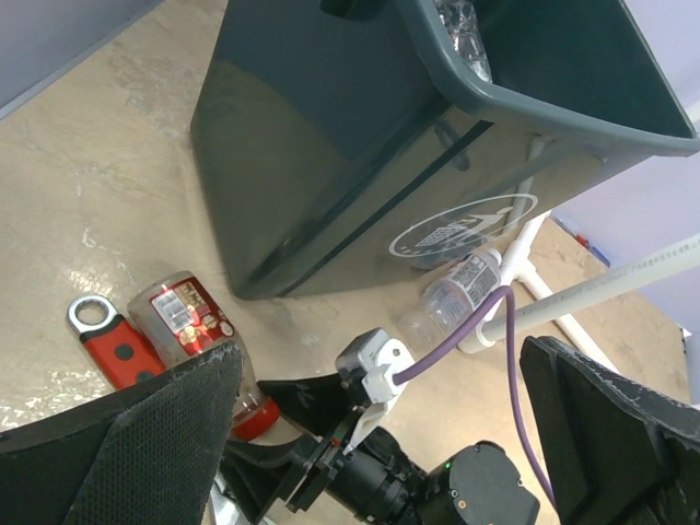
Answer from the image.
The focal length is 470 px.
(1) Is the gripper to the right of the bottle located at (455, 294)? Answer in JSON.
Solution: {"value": false}
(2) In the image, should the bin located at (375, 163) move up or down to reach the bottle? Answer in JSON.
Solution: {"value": "down"}
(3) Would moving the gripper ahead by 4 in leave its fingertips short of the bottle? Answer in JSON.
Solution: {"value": true}
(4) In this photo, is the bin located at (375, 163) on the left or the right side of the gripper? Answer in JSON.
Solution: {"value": "left"}
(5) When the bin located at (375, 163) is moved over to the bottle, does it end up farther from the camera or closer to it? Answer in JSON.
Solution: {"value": "farther"}
